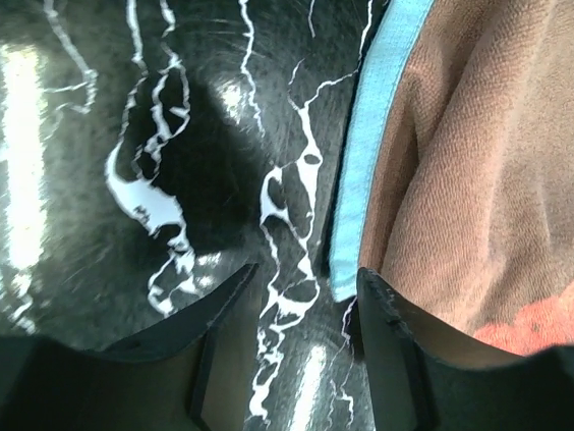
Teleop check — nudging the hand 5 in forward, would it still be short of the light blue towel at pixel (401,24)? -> No
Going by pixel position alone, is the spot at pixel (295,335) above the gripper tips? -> No
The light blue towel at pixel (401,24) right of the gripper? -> Yes
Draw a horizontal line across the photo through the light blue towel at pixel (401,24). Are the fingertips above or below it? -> Below
